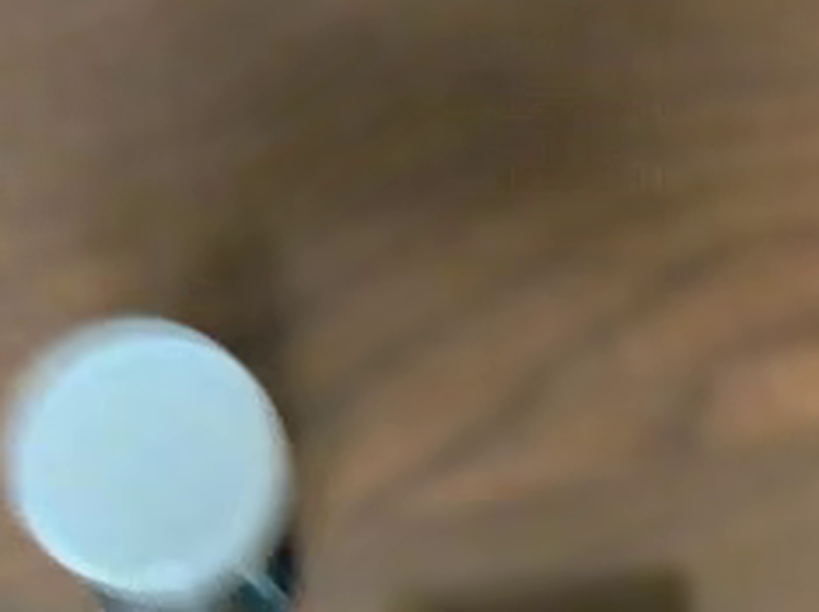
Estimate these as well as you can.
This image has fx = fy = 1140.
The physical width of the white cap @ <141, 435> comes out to 31 millimeters.
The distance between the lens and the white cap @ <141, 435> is 125 millimeters.
